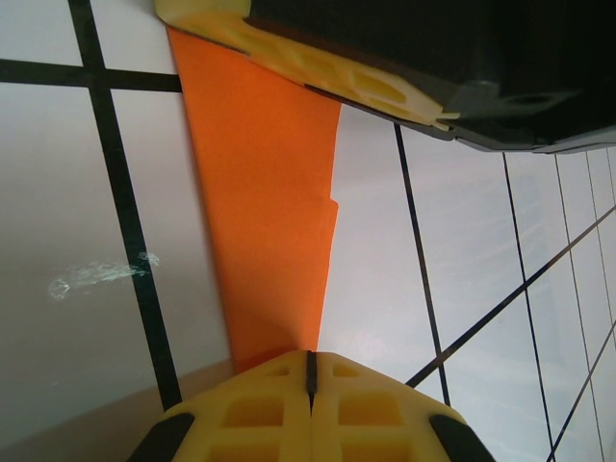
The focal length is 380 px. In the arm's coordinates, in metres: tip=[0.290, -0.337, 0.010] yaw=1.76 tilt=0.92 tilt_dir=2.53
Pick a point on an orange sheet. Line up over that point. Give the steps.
Orange sheet: at (264, 132)
Going straight down, the gripper lands at: (293, 367)
Gap right in the image ≈ -0.013 m
Gap up in the image ≈ 0.060 m
Image right, in the arm's axes = (cos(yaw), sin(yaw)) = (cos(1.76), sin(1.76)) = (-0.188, 0.982)
Image up, in the arm's axes = (-sin(yaw), cos(yaw)) = (-0.982, -0.188)
Move = gap right × image right + gap up × image up = -0.013 × (-0.188, 0.982) + 0.060 × (-0.982, -0.188) = (-0.056, -0.024) m
New position = tip + move = (0.290, -0.337) + (-0.056, -0.024) = (0.234, -0.361) m
Distance to move = √((-0.056)² + (-0.024)²) = 0.061 m
Lined up before the move (within 0.02 m)? 0.061 ≥ 0.02, so no
